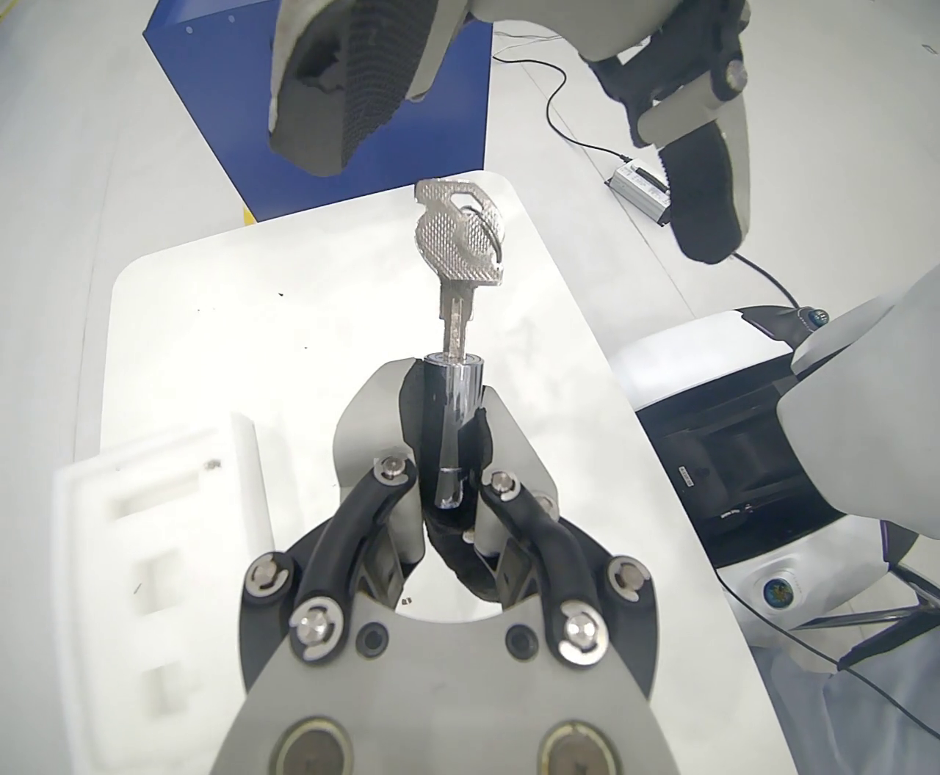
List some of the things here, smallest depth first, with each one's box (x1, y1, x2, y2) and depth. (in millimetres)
1. silver metal key: [415, 179, 505, 363], 105 mm
2. white foam tray: [52, 415, 273, 775], 322 mm
3. silver power adapter: [607, 159, 670, 226], 1269 mm

